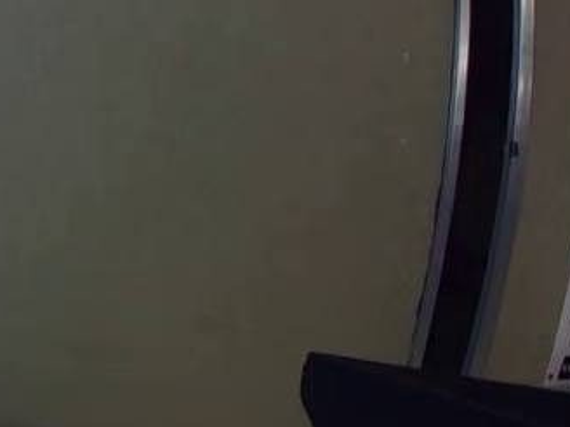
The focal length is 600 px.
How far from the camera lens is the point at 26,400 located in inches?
20.69

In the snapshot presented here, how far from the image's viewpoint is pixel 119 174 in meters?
0.534

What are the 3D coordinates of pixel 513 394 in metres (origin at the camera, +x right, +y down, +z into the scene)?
(0.031, 0.023, 0.071)

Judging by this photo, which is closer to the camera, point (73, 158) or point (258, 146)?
point (73, 158)

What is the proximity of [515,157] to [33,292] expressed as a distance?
0.532m

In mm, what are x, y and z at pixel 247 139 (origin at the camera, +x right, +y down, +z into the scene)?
(-35, -70, 568)

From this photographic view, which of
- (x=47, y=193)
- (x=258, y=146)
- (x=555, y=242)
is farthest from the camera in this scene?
(x=555, y=242)

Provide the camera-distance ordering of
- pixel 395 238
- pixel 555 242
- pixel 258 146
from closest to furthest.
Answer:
pixel 258 146
pixel 395 238
pixel 555 242

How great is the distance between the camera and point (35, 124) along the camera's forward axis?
0.506 m

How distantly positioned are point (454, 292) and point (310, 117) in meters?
0.256

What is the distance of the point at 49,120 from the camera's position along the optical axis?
510 millimetres

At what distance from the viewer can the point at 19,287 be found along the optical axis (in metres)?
0.515

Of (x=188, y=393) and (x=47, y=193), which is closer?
(x=47, y=193)

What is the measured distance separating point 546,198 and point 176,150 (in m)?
0.441

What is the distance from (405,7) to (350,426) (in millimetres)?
586

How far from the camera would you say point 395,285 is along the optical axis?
2.081ft

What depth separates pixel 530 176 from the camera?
0.662 m

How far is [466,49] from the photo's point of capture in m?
0.630

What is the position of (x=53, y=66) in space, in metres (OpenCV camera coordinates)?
(-0.207, -0.137, 0.505)

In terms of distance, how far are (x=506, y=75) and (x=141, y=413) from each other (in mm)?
543

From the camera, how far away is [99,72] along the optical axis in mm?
519

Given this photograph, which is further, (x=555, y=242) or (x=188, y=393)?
(x=555, y=242)

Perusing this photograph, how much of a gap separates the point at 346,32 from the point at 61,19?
0.281 m
